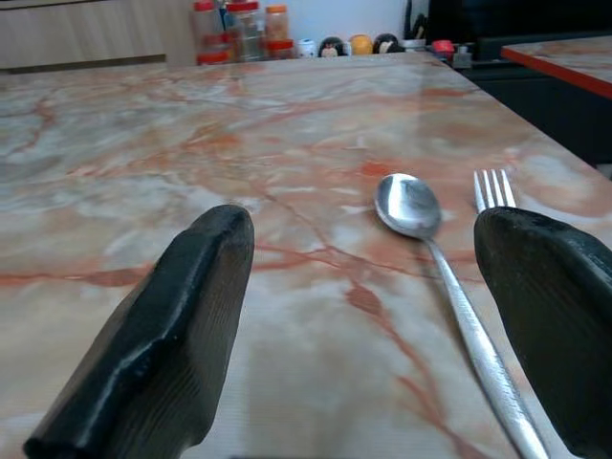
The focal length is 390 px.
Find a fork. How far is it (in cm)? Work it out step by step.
Pixel: (504, 198)
Edge pixels: (475, 192), (510, 186)
Size in pixels = sqrt((510 - 475)**2 + (192 - 186)**2) = 36 px
Physical size ~ 2.4 cm
Depth = focal length * physical size / size in pixels = 390 * 2.4 / 36 = 26.0 cm
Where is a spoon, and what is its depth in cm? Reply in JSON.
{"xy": [406, 203], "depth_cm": 21.8}
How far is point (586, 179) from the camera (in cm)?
25.8
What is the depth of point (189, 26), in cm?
119.5
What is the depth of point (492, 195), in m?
0.247
